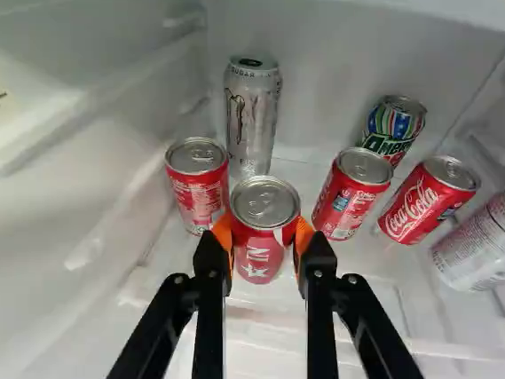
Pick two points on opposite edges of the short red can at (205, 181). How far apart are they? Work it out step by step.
Actual size: about 5.3 cm
Edge pixels: (173, 192), (227, 175)
Size in pixels = sqrt((227 - 173)^2 + (192 - 175)^2) = 57 px
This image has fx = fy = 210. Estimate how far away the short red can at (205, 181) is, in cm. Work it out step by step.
Depth = focal length * actual size / size in pixels = 210 * 5.3 / 57 = 19.5 cm
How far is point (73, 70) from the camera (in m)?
0.12
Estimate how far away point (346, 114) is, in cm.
32.6
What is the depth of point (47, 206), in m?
0.12
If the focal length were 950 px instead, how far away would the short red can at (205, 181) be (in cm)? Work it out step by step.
Depth = focal length * actual size / size in pixels = 950 * 5.3 / 57 = 88.3 cm
